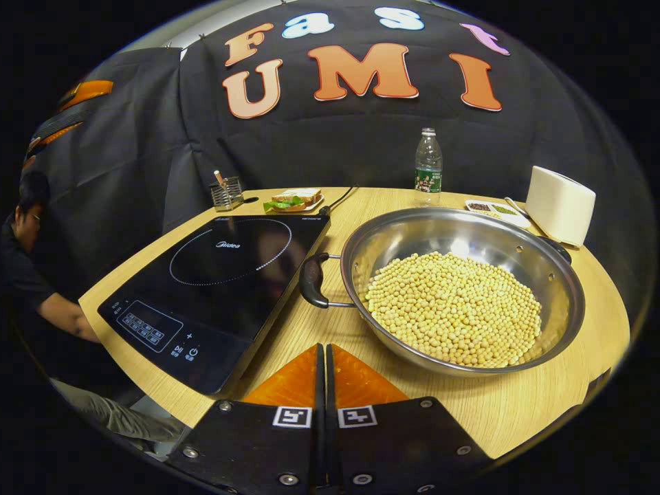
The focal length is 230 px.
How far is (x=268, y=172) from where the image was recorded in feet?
2.758

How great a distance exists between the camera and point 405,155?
668 millimetres

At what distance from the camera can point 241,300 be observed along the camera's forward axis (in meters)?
0.200

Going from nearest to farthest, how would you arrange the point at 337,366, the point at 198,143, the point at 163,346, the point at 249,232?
1. the point at 337,366
2. the point at 163,346
3. the point at 249,232
4. the point at 198,143

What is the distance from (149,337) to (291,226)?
27.7cm

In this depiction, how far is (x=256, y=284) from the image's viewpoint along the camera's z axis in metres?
0.222

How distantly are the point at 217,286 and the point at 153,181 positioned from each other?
2.917ft

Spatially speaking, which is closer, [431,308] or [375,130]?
[431,308]

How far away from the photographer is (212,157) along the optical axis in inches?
33.75

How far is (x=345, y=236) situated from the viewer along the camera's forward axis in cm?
41.8

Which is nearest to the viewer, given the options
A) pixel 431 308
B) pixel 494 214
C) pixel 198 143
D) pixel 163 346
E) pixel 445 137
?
pixel 163 346

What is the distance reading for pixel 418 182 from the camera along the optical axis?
0.455 metres

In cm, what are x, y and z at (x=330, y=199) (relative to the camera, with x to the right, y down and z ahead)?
(0.2, -15.6, 62.3)

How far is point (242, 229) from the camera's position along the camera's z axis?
36.1 centimetres

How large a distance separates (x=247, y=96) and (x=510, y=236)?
39.94 inches

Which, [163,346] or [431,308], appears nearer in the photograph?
[163,346]

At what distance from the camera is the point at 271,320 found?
0.186 metres

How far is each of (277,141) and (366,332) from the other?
2.695 feet

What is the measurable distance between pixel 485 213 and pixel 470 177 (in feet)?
1.054

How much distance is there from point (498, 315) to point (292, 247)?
277mm

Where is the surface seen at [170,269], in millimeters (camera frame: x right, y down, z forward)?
(-231, 35, 258)

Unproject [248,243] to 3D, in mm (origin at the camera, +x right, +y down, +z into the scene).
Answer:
(-120, -7, 310)

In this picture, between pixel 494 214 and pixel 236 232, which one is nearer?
pixel 236 232
